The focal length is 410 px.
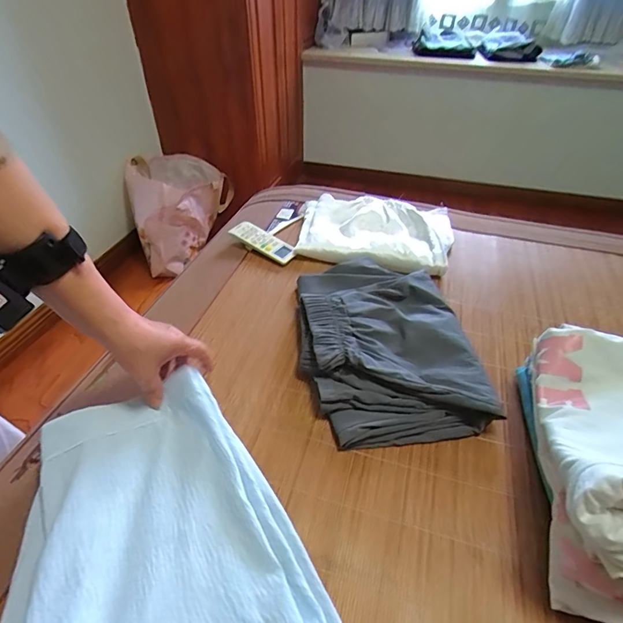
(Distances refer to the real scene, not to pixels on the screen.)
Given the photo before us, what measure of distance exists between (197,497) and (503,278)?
58.8 cm

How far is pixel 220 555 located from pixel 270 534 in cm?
4.6

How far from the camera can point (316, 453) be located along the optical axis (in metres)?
0.449

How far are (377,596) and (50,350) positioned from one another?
1.296 metres

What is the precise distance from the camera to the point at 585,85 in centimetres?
178.5

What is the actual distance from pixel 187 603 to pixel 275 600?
0.237ft

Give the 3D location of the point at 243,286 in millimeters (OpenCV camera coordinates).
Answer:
(-112, -41, 671)

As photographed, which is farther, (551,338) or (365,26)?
(365,26)

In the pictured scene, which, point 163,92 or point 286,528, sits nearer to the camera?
point 286,528

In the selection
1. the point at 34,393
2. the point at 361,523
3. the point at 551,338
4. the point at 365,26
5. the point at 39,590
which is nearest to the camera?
the point at 39,590

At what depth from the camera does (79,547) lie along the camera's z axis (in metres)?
0.348

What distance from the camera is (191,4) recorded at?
1.386 m

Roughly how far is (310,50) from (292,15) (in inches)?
8.48

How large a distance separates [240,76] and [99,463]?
5.077 ft

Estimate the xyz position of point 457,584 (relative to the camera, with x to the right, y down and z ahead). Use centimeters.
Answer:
(13.0, 24.3, 36.2)

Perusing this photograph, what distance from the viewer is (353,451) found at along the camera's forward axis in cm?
45.3

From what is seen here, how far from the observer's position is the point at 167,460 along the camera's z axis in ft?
1.372

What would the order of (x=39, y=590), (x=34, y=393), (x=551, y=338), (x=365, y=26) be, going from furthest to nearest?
(x=365, y=26) → (x=34, y=393) → (x=551, y=338) → (x=39, y=590)

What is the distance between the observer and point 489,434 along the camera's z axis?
470 millimetres

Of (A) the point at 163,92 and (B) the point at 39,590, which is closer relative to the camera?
(B) the point at 39,590

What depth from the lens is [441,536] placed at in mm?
391

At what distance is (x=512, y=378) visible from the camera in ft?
1.744

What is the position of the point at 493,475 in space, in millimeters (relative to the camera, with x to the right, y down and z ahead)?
(195, 177, 437)
